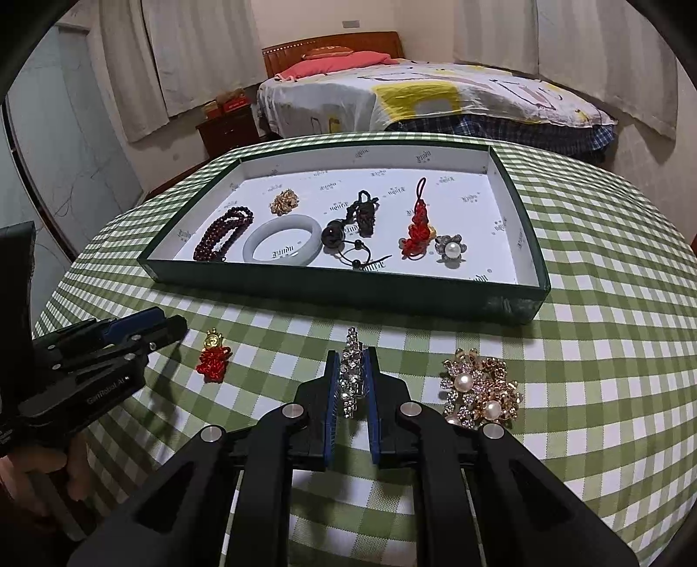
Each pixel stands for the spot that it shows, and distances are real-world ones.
Measured point to point, point <321, 479> and point <228, 164> are twenty-three inches apart.
Looking through the camera, point <331, 200> is about ten inches away.
The depth of point <321, 479> is four inches.
Point <228, 164> appears at a camera distance of nineteen inches.
From point <189, 136> to point <152, 228> it is ninety inches.
